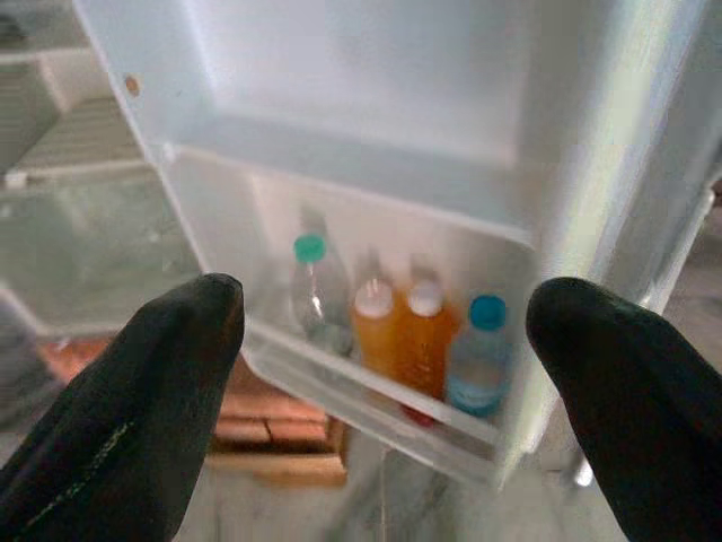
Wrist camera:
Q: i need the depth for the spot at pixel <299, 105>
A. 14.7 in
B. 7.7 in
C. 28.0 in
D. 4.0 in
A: A. 14.7 in
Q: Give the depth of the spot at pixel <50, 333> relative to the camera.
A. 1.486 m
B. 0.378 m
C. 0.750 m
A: C. 0.750 m
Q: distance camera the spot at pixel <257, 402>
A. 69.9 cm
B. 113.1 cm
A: A. 69.9 cm
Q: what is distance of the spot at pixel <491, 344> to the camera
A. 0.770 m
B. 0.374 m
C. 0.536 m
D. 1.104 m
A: B. 0.374 m
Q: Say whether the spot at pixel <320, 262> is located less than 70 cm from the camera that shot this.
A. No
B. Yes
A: B. Yes
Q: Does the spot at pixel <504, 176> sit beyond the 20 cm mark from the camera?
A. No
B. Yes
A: B. Yes
